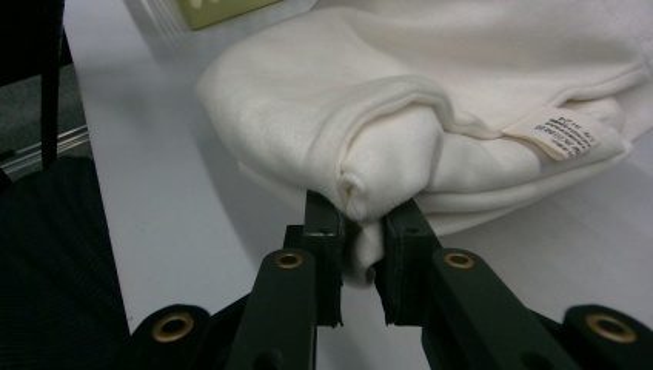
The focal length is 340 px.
Does the camera see pixel (384, 207) at a greater distance than pixel (565, 207)? (Y/N)
N
What is the Euclidean distance between pixel (565, 207) and pixel (160, 22)? Roughly is fine. Tell me briefly.
Looks like 33 cm.
Can you tell if pixel (66, 267) is more than 10 cm away from the camera? (Y/N)
Y
